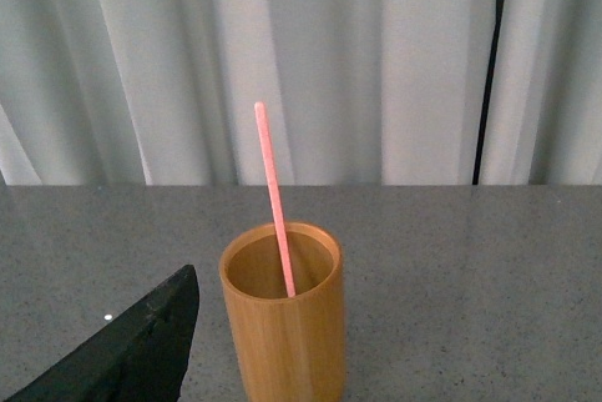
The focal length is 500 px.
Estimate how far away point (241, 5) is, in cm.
52.8
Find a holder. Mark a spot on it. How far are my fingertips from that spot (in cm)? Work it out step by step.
Where the fingertips would meet: pixel (391, 280), depth ≈ 10.0 cm
Holder: pixel (286, 326), depth ≈ 30.7 cm
Ahead = object depth - fingertip depth = 30.7 - 10.0 = 20.7 cm
Right of the fingertips ≈ -4.9 cm
Down from the fingertips ≈ 7.5 cm
Total distance = √(ahead² + right² + down²) = √(20.7² + (-4.9)² + 7.5²) = 22.6 cm
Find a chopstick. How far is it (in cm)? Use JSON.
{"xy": [273, 195], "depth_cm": 35.5}
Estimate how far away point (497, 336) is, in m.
0.434
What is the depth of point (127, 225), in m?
0.580
